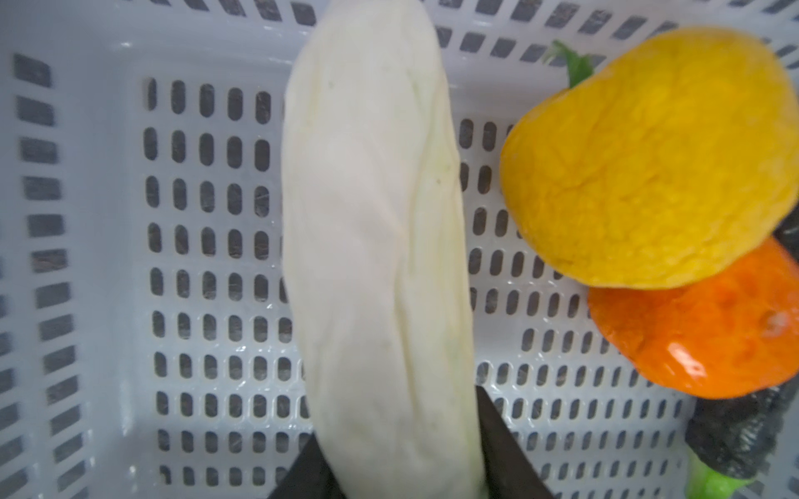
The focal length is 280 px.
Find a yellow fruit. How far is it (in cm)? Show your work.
Location: (650, 165)
Opposite edges: (603, 69), (722, 269)
Size in the image = √((722 - 603)² + (269 - 69)²) = 233 px
True size ≈ 5.2 cm
Distance from the camera = focal length × true size / size in the image = 280 × 5.2 / 233 = 6.2 cm
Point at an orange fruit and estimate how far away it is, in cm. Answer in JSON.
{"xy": [708, 337], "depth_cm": 8.7}
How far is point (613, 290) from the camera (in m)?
0.103
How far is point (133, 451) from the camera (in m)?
0.114
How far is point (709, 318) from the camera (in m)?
0.086
